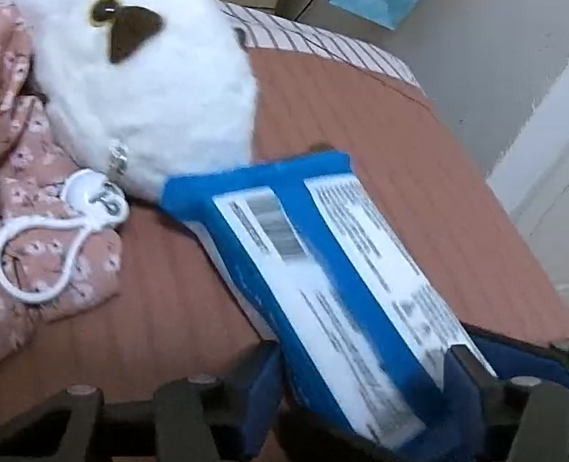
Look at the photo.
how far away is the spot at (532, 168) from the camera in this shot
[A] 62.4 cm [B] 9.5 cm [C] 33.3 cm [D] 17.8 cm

[A] 62.4 cm

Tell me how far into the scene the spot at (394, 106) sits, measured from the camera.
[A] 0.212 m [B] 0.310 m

[B] 0.310 m

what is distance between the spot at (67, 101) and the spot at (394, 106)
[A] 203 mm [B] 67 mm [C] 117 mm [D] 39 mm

[A] 203 mm

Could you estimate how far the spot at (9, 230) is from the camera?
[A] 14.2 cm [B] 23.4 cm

[A] 14.2 cm

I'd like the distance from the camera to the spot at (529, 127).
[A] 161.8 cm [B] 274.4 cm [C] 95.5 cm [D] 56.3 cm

[D] 56.3 cm

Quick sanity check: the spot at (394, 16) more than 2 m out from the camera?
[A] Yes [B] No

[B] No

